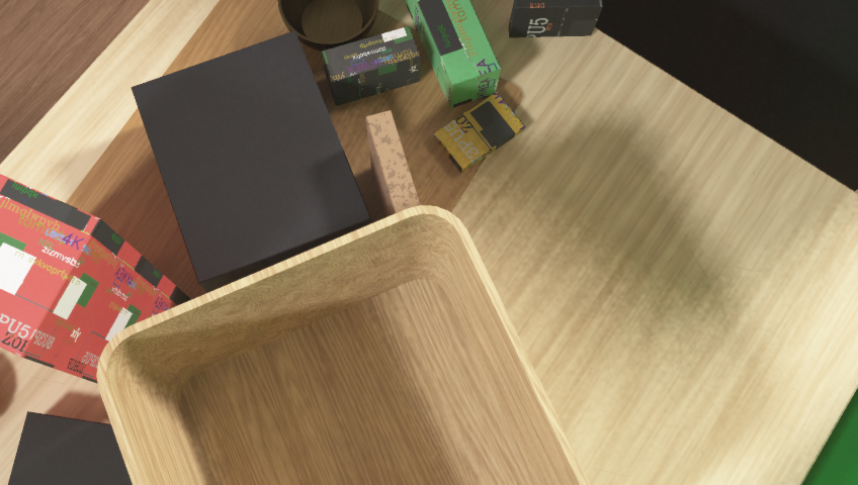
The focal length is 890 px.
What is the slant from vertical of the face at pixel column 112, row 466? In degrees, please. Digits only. 90
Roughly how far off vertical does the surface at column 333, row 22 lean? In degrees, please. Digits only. 90
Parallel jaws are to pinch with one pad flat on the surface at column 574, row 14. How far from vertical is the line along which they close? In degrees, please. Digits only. 90
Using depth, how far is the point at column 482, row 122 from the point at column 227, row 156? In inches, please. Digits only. 8.2
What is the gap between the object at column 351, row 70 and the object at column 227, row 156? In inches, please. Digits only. 0.5
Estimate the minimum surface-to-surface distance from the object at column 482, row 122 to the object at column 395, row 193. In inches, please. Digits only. 1.5
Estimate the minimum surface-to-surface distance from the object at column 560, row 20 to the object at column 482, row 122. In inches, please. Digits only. 2.2
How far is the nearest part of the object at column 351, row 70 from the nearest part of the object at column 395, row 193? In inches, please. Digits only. 2.4
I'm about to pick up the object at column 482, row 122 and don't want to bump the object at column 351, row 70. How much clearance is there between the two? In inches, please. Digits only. 1.9
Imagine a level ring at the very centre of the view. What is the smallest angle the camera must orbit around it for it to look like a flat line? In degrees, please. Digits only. 74
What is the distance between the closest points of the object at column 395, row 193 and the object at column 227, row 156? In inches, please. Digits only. 0.6
